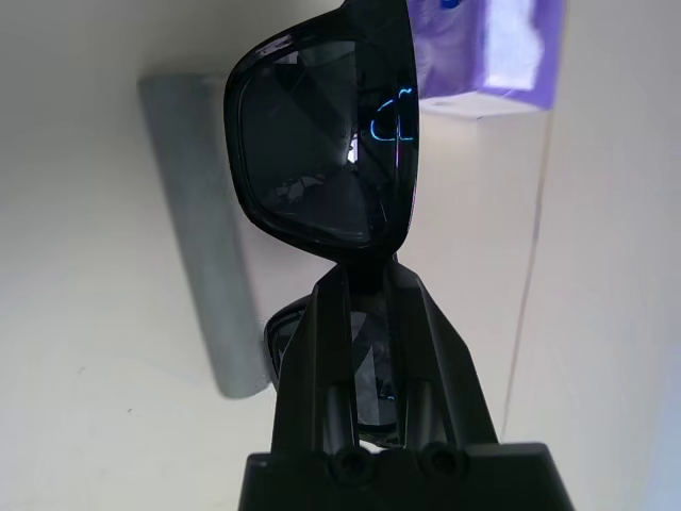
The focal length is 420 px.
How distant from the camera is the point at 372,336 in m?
0.123

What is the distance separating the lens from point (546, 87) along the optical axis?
0.236 metres

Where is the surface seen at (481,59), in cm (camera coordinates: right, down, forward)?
(7.6, -10.1, 21.4)

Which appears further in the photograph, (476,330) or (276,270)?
(476,330)

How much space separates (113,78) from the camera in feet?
0.556

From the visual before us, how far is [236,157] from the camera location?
4.76 inches

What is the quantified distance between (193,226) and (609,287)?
0.476 metres

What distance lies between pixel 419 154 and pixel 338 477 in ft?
0.797

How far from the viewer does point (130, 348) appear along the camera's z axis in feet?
0.610

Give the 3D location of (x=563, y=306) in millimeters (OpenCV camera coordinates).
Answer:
(231, 51, 419)

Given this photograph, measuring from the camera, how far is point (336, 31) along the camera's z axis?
110 mm

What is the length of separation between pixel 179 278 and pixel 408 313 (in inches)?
5.13

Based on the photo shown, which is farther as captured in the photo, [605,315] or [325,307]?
[605,315]

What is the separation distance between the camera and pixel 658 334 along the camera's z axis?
1.958 feet

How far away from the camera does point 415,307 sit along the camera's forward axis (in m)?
0.103

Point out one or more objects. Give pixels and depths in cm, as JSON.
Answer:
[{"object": "black sunglasses", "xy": [319, 138], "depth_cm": 11.6}]

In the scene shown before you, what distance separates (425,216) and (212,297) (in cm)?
15.3

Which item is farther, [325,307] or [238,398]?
[238,398]
